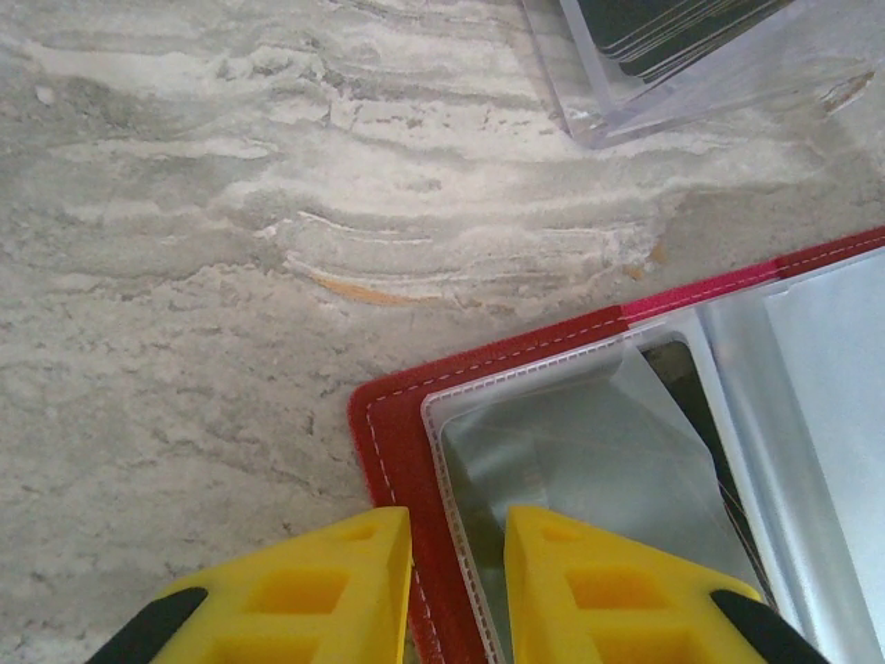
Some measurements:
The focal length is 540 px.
Operator: To move the wallet at (x=701, y=421) farther from the middle of the picture, which way would it have to go, right or left?
Robot: right
Operator: Shifting the gripper to the camera's right: is that moving closer to the wallet at (x=701, y=421)?
Robot: yes
